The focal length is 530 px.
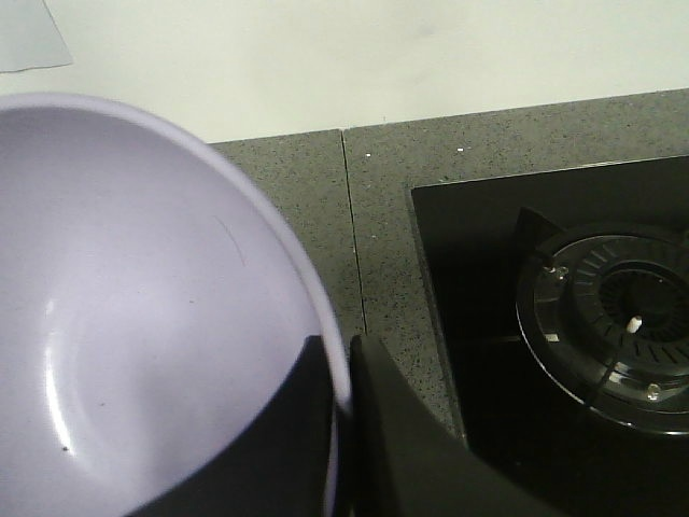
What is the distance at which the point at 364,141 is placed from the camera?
1.827 ft

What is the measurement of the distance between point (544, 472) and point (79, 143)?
13.25 inches

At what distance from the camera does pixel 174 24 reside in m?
0.471

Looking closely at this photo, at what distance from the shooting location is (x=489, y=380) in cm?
38.3

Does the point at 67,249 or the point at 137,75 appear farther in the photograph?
the point at 137,75

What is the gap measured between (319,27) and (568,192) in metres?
0.272

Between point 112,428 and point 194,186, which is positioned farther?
point 112,428

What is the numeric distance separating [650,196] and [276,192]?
34.3 centimetres

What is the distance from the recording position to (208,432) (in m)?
0.148

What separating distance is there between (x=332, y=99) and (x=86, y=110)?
447 mm

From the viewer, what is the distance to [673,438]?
350 mm

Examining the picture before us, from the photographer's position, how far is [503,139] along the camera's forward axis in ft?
1.781

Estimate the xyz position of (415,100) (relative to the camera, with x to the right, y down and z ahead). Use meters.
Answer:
(0.071, -0.146, 0.554)

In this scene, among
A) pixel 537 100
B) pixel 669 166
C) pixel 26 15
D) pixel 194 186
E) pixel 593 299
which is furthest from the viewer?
pixel 537 100

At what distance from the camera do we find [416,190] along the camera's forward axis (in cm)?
50.3

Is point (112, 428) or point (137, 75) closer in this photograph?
point (112, 428)

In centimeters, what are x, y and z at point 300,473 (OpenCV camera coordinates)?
(-0.6, 2.9, 6.6)

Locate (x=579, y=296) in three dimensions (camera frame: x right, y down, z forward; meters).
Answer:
(0.167, 0.040, 0.384)

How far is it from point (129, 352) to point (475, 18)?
1.474ft

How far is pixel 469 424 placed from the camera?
366mm

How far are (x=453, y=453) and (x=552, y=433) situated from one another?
327 mm

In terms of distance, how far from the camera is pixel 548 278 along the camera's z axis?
42.0 centimetres

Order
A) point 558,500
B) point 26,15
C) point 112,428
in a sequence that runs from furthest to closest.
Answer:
point 26,15
point 558,500
point 112,428
